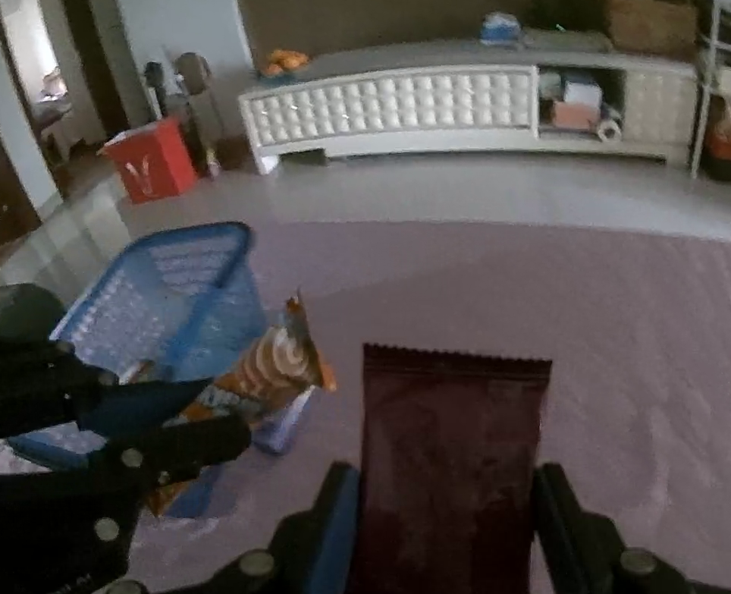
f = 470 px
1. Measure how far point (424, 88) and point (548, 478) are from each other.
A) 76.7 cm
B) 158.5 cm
B)
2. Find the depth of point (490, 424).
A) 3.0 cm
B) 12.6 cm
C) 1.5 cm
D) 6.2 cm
B)
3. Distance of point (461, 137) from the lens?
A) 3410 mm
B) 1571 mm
B)
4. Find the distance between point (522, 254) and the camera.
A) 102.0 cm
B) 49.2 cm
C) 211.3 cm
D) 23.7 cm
B)
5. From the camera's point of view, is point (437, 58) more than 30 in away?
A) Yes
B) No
A)
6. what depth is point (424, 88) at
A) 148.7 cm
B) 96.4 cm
A)
